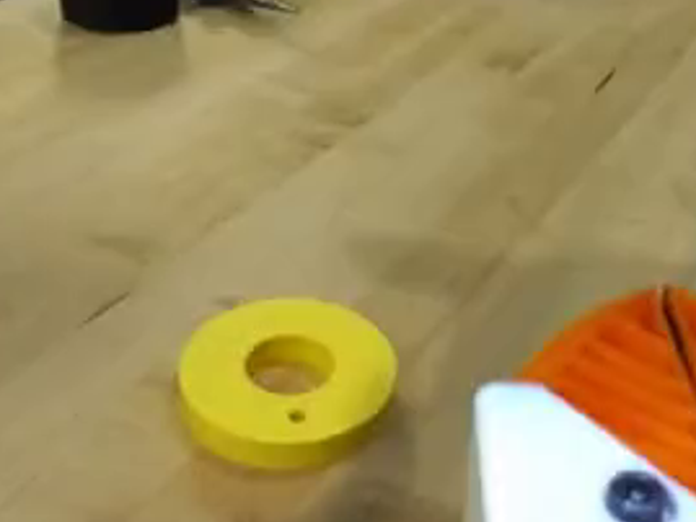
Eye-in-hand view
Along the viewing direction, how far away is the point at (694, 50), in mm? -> Somewhere near 735 millimetres.
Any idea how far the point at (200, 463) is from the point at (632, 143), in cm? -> ~36.7 centimetres
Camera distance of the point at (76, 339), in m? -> Depth: 0.426 metres.
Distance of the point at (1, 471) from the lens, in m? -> Depth: 0.363 metres.
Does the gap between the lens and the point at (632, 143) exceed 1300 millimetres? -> no
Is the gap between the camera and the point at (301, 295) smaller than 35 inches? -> yes
